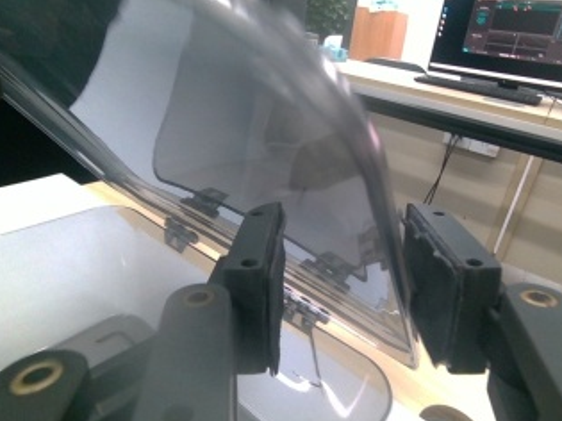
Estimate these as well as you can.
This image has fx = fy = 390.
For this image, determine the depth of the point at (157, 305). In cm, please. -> 30.7 centimetres
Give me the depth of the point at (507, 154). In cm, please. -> 113.8 centimetres
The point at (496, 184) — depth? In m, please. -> 1.186 metres
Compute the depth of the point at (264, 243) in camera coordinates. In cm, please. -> 8.3 centimetres
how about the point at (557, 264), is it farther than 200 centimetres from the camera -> no
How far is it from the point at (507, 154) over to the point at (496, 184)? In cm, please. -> 10.2 centimetres
